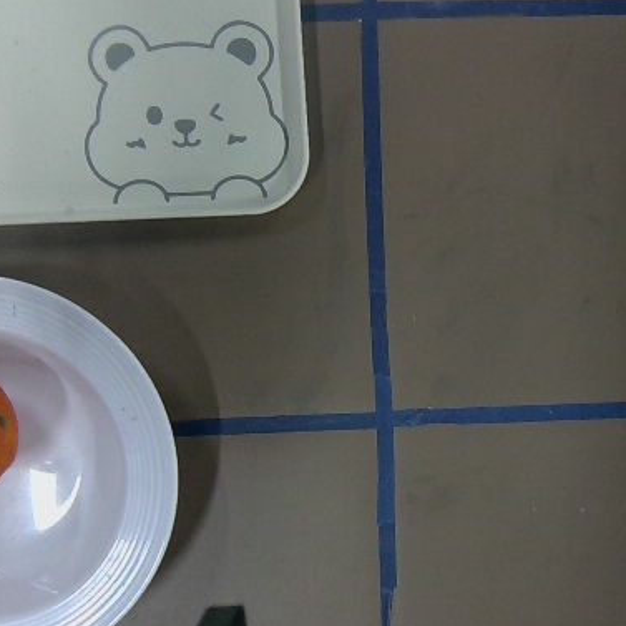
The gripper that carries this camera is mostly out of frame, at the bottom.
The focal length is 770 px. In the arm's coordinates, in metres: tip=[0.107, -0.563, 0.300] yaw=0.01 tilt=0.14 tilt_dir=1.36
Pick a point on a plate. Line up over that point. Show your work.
Plate: at (5, 580)
Going straight down, the gripper lands at: (428, 450)
Gap right in the picture ~ -0.247 m
Gap up in the picture ~ -0.068 m
Picture right, in the arm's axes = (cos(yaw), sin(yaw)) = (cos(0.01), sin(0.01)) = (1.000, 0.010)
Picture up, in the arm's axes = (-sin(yaw), cos(yaw)) = (-0.010, 1.000)
Move = gap right * picture right + gap up * picture up = -0.247 * (1.000, 0.010) + (-0.068) * (-0.010, 1.000) = (-0.246, -0.070) m
Goal = tip + move = (0.107, -0.563) + (-0.246, -0.070) = (-0.139, -0.633) m
Length of the move = sqrt((-0.246)**2 + (-0.070)**2) = 0.256 m
Lined up already (within 0.02 m)? 0.256 >= 0.02, so no
